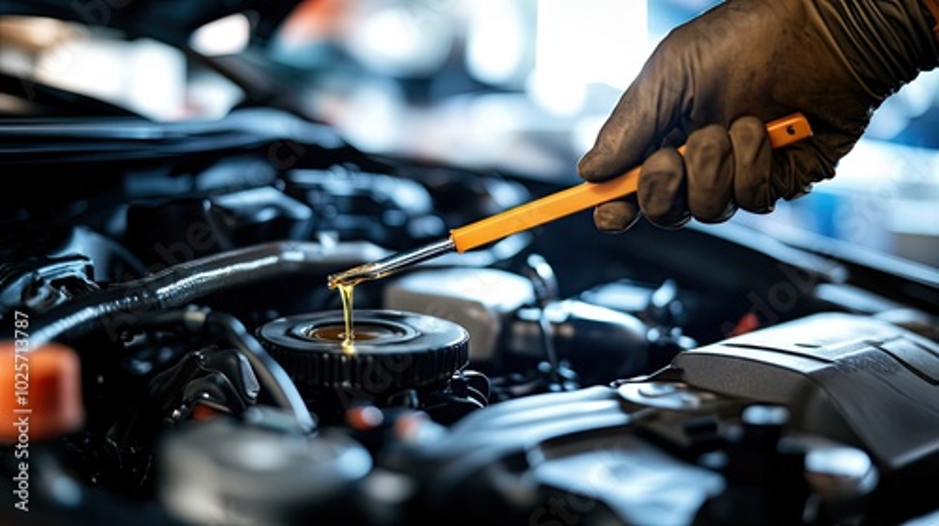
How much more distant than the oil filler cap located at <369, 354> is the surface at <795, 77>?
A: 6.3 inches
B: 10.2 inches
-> A
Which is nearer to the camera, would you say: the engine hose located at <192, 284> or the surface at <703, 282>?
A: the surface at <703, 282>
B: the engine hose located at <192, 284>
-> B
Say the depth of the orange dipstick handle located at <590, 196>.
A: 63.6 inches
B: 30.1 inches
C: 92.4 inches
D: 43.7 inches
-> B
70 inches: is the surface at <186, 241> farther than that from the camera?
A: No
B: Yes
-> A
